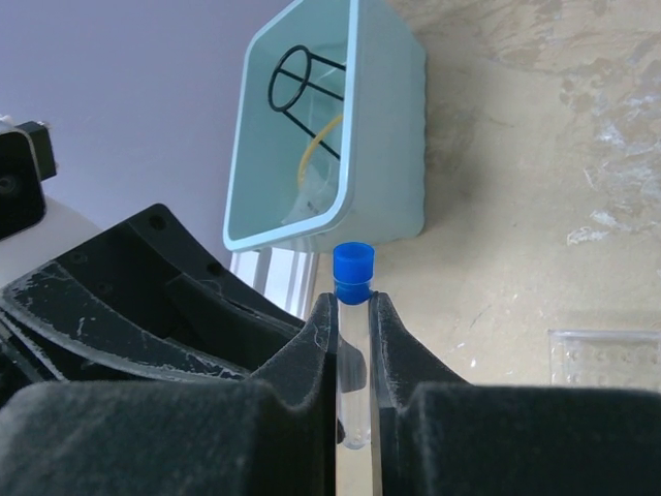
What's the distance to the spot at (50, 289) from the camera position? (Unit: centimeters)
16.2
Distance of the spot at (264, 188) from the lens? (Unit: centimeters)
57.1
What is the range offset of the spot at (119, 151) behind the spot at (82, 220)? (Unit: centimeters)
49.6
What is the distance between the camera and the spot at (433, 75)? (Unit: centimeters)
53.4
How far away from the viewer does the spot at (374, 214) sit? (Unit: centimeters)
42.8
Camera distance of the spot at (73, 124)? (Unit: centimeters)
65.8
